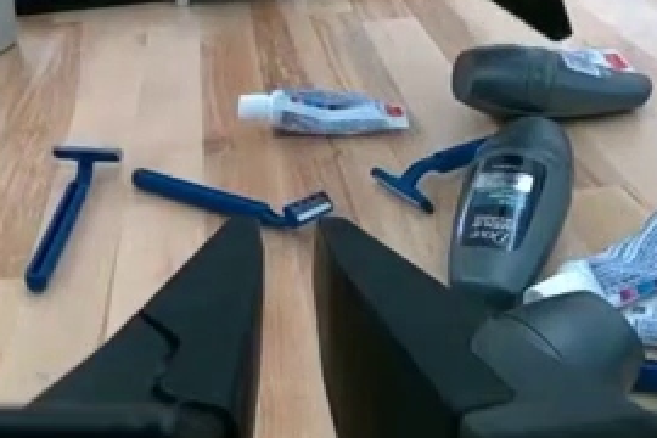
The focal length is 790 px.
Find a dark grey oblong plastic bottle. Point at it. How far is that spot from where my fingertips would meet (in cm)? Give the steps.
Where the fingertips would meet: pixel (290, 248), depth: about 10.9 cm
Dark grey oblong plastic bottle: pixel (517, 81), depth: about 45.0 cm
Forward = object depth - fingertip depth = 45.0 - 10.9 = 34.1 cm
Right of the fingertips: about 16.3 cm
Down from the fingertips: about -3.7 cm
Distance = sqrt(forward^2 + right^2 + down^2) = sqrt(34.1^2 + 16.3^2 + (-3.7)^2) = 38.0 cm
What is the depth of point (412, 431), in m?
0.068
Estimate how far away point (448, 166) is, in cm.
41.5
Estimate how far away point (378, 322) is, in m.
0.075
